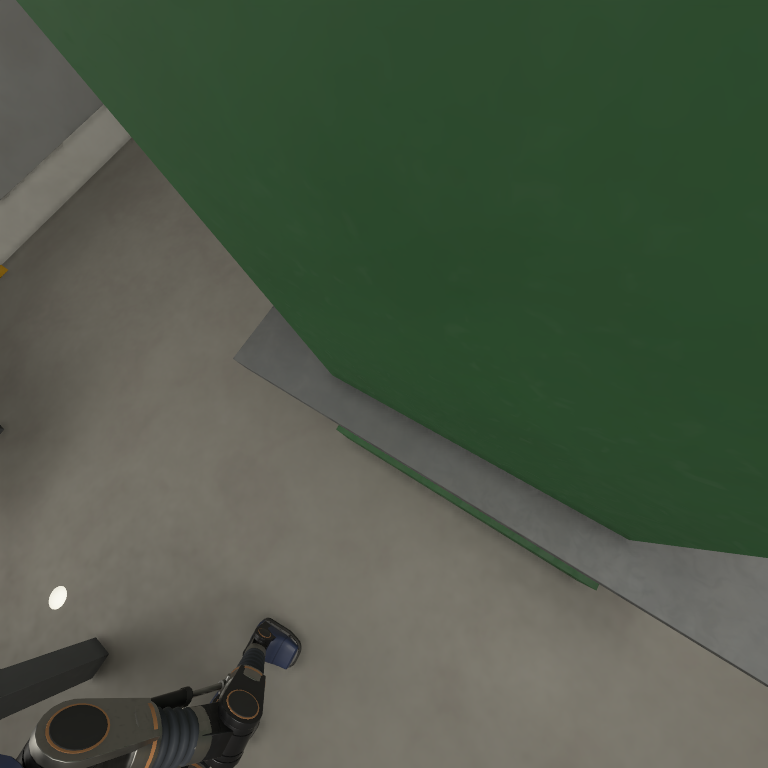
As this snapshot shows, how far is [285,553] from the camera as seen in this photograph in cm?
140.8

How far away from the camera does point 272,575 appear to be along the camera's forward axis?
1387mm

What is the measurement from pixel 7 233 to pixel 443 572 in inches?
140.20

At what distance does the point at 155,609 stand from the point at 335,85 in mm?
1894

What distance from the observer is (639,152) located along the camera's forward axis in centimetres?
12.5

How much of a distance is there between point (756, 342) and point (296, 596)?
60.78 inches

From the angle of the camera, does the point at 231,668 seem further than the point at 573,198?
Yes

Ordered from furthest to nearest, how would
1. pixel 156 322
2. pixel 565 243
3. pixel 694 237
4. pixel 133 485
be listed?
pixel 156 322 > pixel 133 485 > pixel 565 243 > pixel 694 237

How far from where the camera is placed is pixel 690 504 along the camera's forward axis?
0.37m

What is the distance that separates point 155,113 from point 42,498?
2227 mm

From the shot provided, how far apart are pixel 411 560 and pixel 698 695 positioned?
0.93 m

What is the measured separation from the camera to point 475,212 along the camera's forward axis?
0.19 m

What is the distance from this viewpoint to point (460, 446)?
798 millimetres

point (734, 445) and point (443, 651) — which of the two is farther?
point (443, 651)

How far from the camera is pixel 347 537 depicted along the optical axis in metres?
1.39

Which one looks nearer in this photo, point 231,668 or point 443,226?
point 443,226

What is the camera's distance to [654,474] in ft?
1.16

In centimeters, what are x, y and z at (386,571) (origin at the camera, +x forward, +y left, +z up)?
(131.7, -1.0, -71.9)

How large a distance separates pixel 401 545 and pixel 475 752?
634 mm

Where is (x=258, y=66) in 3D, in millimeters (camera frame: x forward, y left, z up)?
(185, 68, 171)

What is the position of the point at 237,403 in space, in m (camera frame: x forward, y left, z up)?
(1.703, 0.726, -0.097)

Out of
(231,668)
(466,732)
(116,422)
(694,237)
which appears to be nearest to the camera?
(694,237)

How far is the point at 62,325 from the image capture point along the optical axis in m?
2.13
